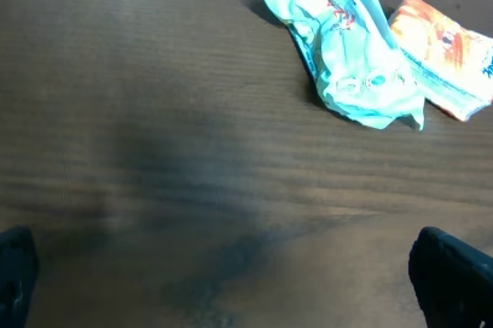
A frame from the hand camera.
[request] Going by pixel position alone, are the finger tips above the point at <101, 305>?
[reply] yes
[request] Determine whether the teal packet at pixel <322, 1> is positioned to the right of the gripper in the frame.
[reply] yes
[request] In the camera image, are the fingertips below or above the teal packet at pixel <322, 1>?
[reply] below
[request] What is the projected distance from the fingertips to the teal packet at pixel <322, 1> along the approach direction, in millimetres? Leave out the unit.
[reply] 159
